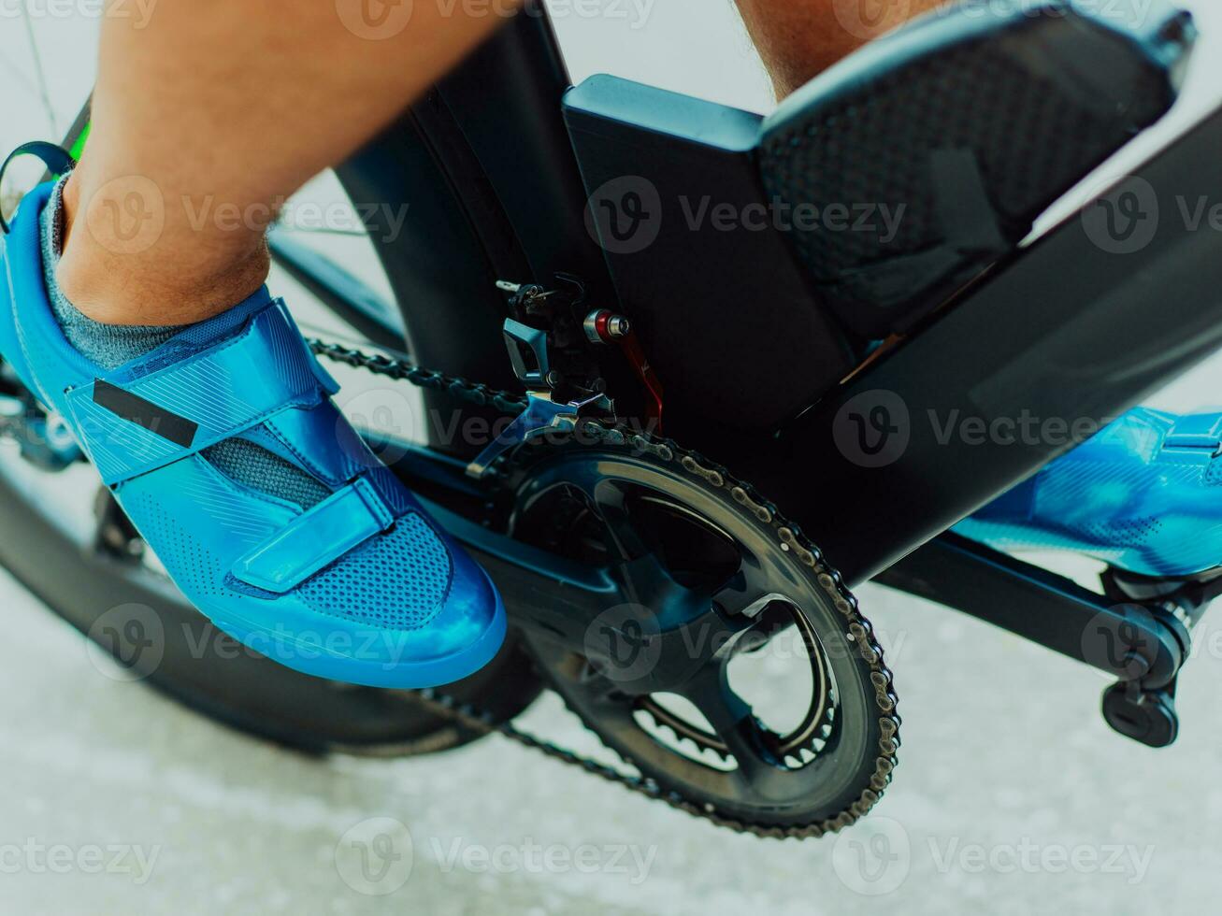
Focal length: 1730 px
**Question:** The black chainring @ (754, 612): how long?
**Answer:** I'd guess 202 mm.

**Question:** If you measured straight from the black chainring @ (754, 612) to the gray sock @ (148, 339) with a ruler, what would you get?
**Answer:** They're about 272 mm apart.

